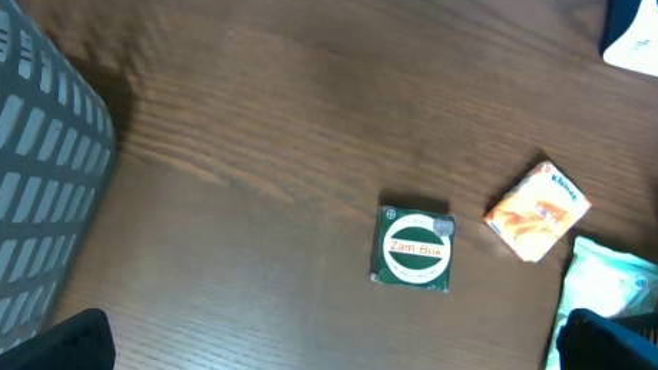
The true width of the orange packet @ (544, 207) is 8 centimetres.
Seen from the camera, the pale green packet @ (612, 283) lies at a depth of 41 centimetres.
